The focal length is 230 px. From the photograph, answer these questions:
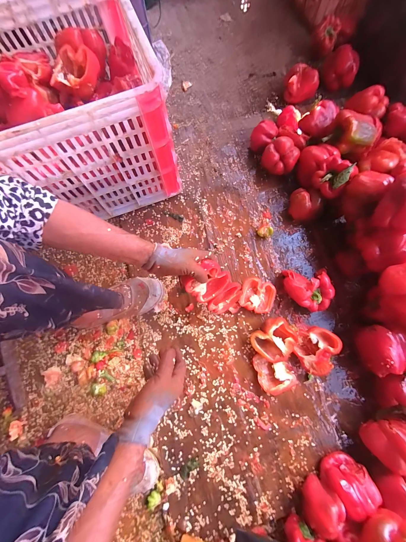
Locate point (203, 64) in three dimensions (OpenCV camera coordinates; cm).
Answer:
(0.2, -74.8, 82.2)

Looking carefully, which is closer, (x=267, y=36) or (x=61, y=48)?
(x=61, y=48)

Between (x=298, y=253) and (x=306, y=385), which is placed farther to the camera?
(x=298, y=253)

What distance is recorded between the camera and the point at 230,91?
0.825 metres

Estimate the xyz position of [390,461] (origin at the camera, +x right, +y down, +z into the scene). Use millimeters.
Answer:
(356, 360, 429)

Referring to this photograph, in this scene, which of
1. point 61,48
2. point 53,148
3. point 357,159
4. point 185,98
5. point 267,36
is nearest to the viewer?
point 53,148

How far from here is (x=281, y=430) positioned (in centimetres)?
50.8

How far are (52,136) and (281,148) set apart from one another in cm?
52.2

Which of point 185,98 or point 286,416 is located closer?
point 286,416

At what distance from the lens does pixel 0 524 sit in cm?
19.3

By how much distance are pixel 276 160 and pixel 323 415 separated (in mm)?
641

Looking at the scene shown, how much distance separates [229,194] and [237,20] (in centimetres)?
83.2

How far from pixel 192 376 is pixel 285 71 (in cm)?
114.2

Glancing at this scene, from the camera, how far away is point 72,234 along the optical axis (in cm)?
33.7

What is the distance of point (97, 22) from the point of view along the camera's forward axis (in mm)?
507

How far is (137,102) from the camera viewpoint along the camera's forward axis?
0.370m

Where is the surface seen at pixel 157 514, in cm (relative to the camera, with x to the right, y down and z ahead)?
(-9.6, 51.5, 47.9)

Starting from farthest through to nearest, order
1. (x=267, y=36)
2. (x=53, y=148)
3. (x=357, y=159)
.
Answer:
(x=267, y=36) → (x=357, y=159) → (x=53, y=148)

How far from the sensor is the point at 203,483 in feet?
1.579

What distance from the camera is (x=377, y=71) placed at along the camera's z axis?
2.420 ft

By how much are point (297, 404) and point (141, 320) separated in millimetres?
415

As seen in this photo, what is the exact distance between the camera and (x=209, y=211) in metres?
0.639

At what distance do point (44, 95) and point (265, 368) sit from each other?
0.797 m
